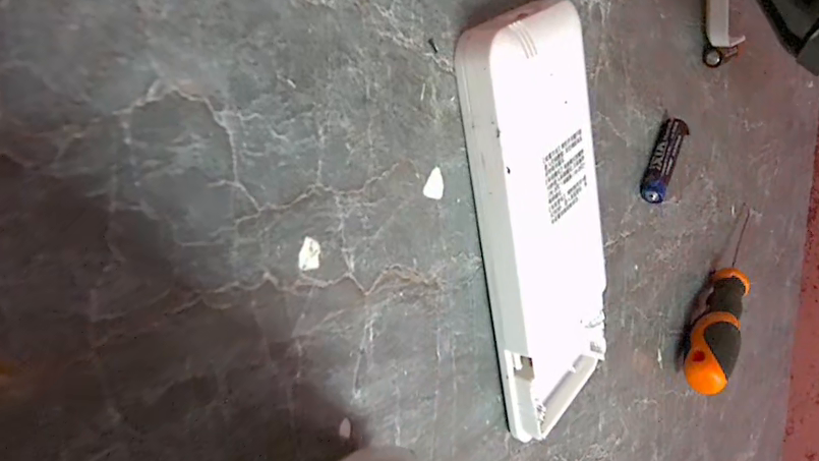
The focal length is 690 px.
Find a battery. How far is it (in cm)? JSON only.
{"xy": [671, 133], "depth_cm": 32.1}
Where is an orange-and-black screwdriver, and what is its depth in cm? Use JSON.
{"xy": [712, 341], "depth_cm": 36.1}
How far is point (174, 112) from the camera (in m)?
0.13
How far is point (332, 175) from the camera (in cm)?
15.8
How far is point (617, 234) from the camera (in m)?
0.29
